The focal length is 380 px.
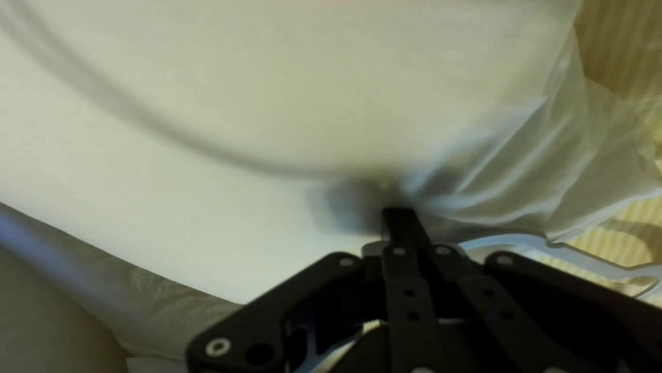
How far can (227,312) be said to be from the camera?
853 millimetres

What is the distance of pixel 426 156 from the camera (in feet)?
0.47

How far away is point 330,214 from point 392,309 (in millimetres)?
82

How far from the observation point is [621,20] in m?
0.21

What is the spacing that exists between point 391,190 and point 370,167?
1.6 centimetres

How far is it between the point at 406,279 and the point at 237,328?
46mm

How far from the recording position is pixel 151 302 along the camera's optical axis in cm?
93.7

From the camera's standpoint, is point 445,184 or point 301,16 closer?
point 301,16

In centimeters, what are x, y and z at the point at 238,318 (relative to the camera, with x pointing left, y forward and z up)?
(2.4, 9.5, -3.3)

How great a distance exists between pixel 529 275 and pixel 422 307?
0.04m

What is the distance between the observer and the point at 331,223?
0.17m

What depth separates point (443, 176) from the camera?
0.15m

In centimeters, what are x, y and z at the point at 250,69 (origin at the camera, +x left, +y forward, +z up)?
(2.6, 12.0, 3.7)

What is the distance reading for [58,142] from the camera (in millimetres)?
154

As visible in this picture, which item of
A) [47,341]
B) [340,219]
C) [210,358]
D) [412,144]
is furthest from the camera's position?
[47,341]

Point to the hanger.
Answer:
(584, 257)

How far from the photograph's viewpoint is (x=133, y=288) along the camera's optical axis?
35.66 inches

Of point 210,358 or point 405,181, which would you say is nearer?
point 210,358
